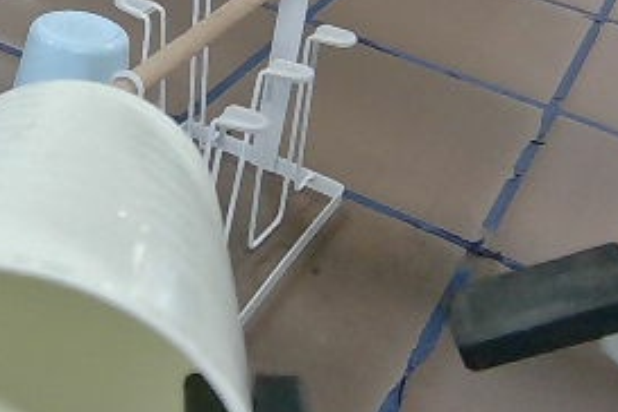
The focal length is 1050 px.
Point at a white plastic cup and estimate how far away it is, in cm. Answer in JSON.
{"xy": [78, 46], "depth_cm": 57.5}
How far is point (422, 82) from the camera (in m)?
0.931
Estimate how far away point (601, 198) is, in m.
0.811
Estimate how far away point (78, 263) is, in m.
0.133
